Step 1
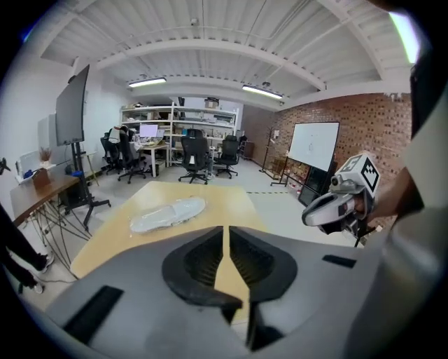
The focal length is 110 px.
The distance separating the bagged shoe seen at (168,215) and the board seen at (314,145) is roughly eight feet.
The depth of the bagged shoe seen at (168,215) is one foot.
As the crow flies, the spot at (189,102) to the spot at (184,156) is sixteen feet.
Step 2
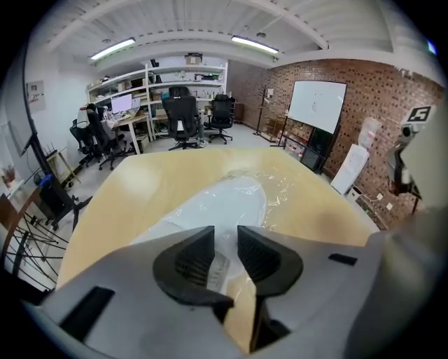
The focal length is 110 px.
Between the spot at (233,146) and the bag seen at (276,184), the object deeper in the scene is the spot at (233,146).
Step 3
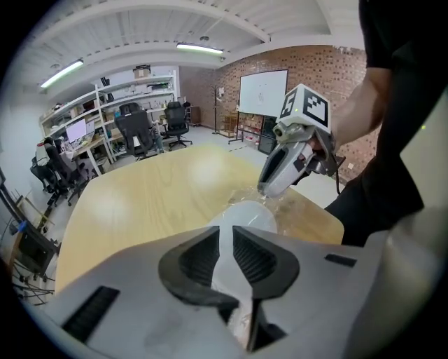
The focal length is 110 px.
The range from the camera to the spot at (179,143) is nine feet.
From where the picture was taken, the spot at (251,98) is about seven feet away.
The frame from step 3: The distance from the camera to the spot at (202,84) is thirteen feet.
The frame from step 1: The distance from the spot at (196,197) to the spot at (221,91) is thirteen feet.
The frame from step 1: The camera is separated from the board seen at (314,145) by six feet.
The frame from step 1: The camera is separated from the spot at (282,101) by ten feet.
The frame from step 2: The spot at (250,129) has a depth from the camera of fourteen feet.
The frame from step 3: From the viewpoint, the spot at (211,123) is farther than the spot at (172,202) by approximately fourteen feet.
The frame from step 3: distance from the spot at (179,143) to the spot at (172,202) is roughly ten feet
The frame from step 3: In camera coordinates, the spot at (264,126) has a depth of seven feet.
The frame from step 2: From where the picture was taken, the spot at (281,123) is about nine feet away.
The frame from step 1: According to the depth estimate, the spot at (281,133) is eleven feet from the camera.
